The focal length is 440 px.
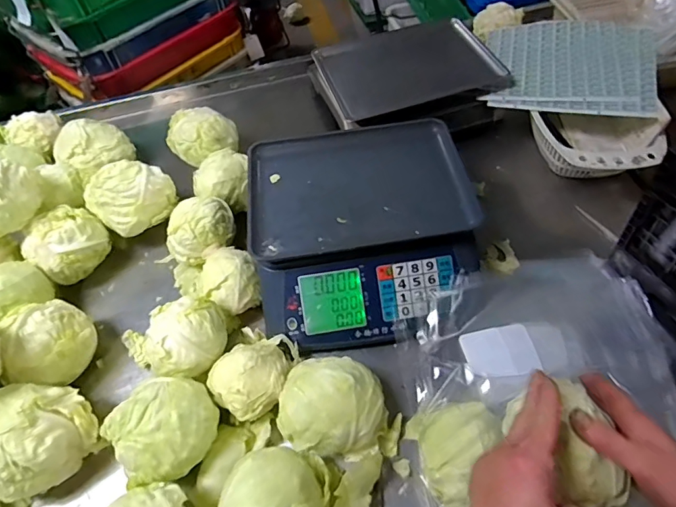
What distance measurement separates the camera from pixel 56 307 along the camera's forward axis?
648mm

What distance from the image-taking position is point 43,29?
1108 millimetres

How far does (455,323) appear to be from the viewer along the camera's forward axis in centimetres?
63.0

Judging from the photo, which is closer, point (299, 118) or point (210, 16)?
point (299, 118)

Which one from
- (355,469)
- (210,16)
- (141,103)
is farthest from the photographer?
(210,16)

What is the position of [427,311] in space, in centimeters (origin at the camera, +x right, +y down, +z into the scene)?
(13.1, 8.3, 63.3)

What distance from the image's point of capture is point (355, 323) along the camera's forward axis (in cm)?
64.2

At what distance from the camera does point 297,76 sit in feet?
3.342

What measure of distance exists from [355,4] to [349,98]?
1.466 m

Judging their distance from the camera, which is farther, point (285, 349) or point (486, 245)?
point (486, 245)

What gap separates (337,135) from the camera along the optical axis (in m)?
0.747

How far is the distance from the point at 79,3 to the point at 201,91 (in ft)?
1.446

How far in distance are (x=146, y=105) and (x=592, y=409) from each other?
3.446ft

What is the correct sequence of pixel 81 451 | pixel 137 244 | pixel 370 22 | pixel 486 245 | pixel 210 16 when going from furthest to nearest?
pixel 370 22, pixel 210 16, pixel 137 244, pixel 486 245, pixel 81 451

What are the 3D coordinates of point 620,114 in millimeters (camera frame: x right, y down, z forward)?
(494, -244, 730)

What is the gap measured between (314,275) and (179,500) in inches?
11.96

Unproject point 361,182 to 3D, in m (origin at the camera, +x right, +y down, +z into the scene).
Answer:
(0.038, -0.114, 0.687)

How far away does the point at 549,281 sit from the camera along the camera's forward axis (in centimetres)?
65.0

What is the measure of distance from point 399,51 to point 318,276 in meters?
0.530

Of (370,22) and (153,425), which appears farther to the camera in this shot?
(370,22)

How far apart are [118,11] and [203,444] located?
3.912 feet

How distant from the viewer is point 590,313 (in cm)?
62.0

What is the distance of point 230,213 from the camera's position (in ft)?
2.411
